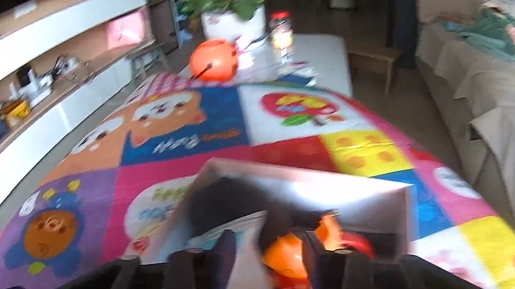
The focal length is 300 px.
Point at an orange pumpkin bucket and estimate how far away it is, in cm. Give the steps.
Pixel: (213, 60)
Edge pixels: (188, 60), (238, 60)
Apparent size = 238 - 188 = 50 px
True size: about 14.7 cm
Distance from the camera = focal length * true size / apparent size = 300 * 14.7 / 50 = 88.2 cm
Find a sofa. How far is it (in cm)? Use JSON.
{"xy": [506, 82], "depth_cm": 74.7}
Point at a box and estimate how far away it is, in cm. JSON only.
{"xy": [401, 212], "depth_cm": 24.3}
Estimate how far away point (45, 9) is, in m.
1.34
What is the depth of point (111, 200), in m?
0.35
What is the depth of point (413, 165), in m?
0.36
